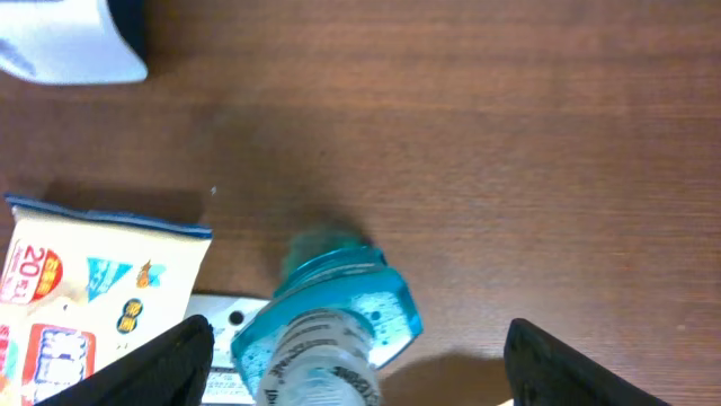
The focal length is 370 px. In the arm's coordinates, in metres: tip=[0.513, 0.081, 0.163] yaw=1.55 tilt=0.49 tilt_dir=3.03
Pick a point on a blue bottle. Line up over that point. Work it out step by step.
Blue bottle: at (362, 305)
Where the gripper would land: (349, 285)
Gap right in the picture ≈ 0.006 m
Gap up in the picture ≈ -0.010 m
Picture right, in the arm's axes = (cos(yaw), sin(yaw)) = (cos(1.55), sin(1.55)) = (0.021, 1.000)
Picture up, in the arm's axes = (-sin(yaw), cos(yaw)) = (-1.000, 0.021)
Move = gap right × picture right + gap up × picture up = 0.006 × (0.021, 1.000) + (-0.010) × (-1.000, 0.021) = (0.010, 0.006) m
Target = tip + move = (0.513, 0.081) + (0.010, 0.006) = (0.523, 0.087) m
Distance to move = √(0.010² + 0.006²) = 0.012 m
Lined up before moving (within 0.02 m)? 0.012 < 0.02, so yes
